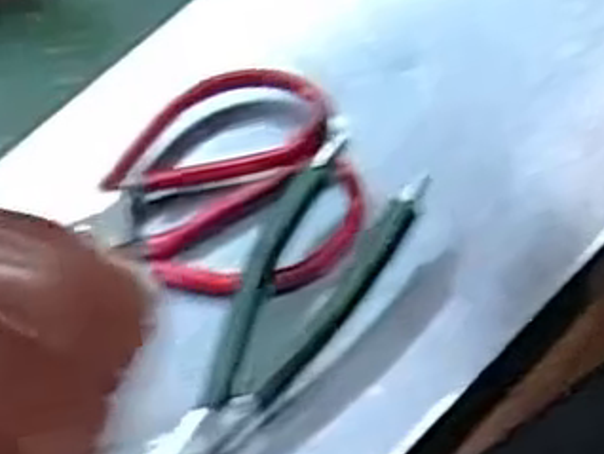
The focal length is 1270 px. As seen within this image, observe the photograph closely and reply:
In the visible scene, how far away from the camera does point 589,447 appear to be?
0.544m

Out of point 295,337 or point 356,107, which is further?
point 356,107

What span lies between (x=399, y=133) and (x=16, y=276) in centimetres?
34.3

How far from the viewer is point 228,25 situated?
1.996 feet

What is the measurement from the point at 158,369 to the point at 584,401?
0.188 meters

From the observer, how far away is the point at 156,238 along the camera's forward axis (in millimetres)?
562

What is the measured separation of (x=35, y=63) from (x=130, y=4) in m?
0.057

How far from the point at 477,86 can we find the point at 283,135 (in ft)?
0.306

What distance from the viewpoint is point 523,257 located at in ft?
1.762

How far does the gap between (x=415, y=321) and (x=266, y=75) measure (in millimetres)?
143

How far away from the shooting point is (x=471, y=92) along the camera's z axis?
58.3cm

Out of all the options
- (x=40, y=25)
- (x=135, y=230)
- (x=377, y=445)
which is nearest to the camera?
(x=377, y=445)

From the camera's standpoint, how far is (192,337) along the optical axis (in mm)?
549

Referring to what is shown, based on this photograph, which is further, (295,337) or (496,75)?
(496,75)

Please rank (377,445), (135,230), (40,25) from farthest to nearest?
(40,25) → (135,230) → (377,445)

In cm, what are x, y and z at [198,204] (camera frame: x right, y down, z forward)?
(-4.5, -1.0, 56.5)

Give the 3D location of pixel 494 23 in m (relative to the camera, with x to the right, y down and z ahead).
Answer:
(0.092, -0.097, 0.601)

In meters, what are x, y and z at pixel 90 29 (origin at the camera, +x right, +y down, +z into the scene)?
(-0.108, -0.102, 0.664)

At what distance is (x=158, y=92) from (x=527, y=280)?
0.626 feet

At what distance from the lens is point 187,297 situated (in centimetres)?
55.7

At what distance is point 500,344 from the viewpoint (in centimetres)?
52.8

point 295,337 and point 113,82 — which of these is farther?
point 113,82

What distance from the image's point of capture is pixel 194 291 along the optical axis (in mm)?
559
